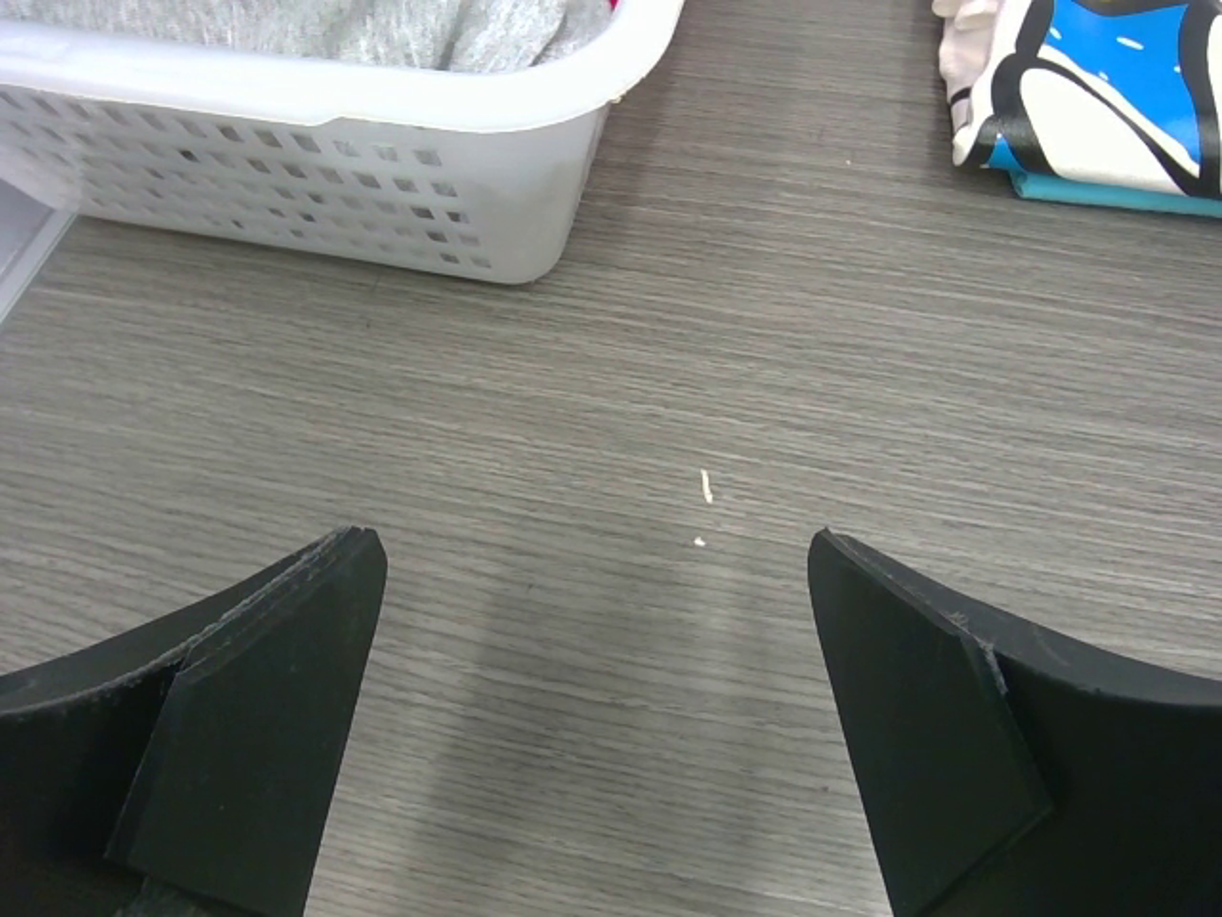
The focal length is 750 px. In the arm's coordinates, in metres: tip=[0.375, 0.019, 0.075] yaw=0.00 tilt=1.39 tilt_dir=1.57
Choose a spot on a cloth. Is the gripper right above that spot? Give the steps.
Cloth: at (1079, 90)
Where the gripper would land: (604, 638)
Gap right in the picture: about 0.154 m
Gap up in the picture: about 0.161 m
Picture right, in the arm's axes = (cos(yaw), sin(yaw)) = (cos(0.00), sin(0.00)) = (1.000, 0.000)
Picture up, in the arm's axes = (-sin(yaw), cos(yaw)) = (0.000, 1.000)
Move = gap right * picture right + gap up * picture up = 0.154 * (1.000, 0.000) + 0.161 * (0.000, 1.000) = (0.154, 0.161) m
New position = tip + move = (0.375, 0.019) + (0.154, 0.161) = (0.529, 0.180) m
Length of the move = sqrt(0.154^2 + 0.161^2) = 0.223 m
Lined up (within 0.02 m)? 0.223 >= 0.02, so no
